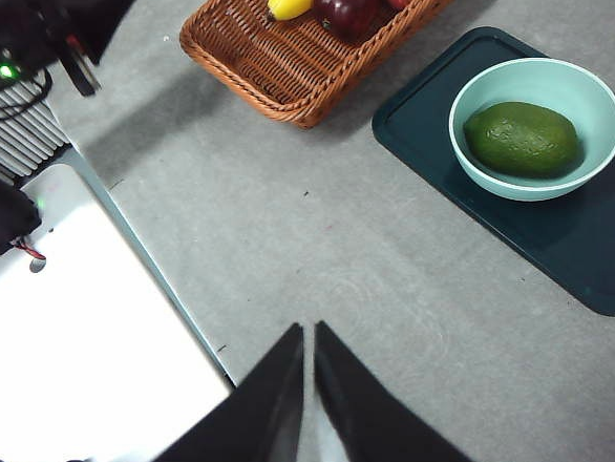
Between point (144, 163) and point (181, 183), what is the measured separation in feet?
0.19

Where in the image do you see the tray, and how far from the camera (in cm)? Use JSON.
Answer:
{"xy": [581, 251], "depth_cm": 36.3}

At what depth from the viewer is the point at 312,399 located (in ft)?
1.21

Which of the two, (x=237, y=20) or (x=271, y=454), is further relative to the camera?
(x=237, y=20)

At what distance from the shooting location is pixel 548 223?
0.38 metres

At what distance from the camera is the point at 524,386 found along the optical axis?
13.32 inches

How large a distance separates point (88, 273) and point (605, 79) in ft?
1.69

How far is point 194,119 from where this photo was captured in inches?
20.52

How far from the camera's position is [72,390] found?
1.378 ft

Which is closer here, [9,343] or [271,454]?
[271,454]

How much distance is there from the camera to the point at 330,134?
1.537ft

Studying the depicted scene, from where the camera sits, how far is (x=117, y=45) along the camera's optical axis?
60.6cm

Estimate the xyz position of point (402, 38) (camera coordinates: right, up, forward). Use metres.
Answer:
(0.095, 0.192, 0.471)

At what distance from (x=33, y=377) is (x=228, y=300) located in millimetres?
194

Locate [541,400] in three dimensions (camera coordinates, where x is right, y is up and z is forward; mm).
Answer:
(162, -118, 332)

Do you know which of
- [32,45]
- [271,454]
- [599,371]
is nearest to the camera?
[271,454]

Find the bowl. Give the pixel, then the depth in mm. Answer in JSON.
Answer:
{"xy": [581, 84], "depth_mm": 367}

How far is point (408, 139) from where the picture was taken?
442 mm

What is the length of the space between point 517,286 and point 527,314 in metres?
0.02
